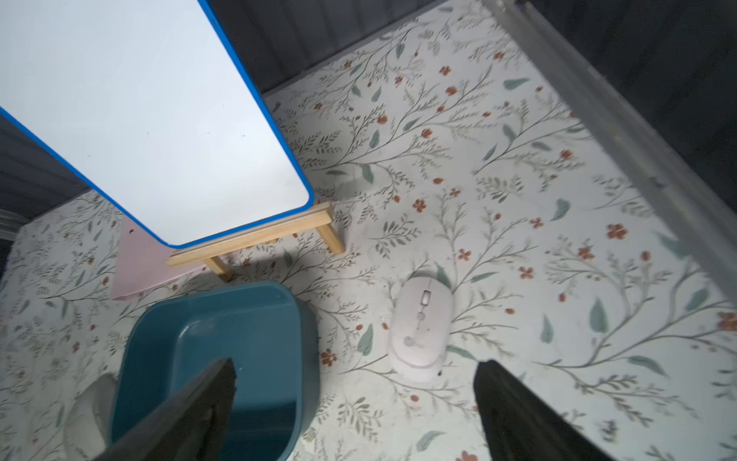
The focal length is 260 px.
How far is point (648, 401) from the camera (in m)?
0.218
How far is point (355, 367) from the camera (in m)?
0.297
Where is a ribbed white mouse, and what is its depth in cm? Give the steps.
Pixel: (423, 311)
Endpoints: (392, 323), (449, 334)
Size in pixels = sqrt((449 - 392)^2 + (334 - 323)^2) = 58 px
True size: about 5.8 cm
Depth = focal length * true size / size in pixels = 260 * 5.8 / 58 = 26.0 cm
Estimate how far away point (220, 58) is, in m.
0.194
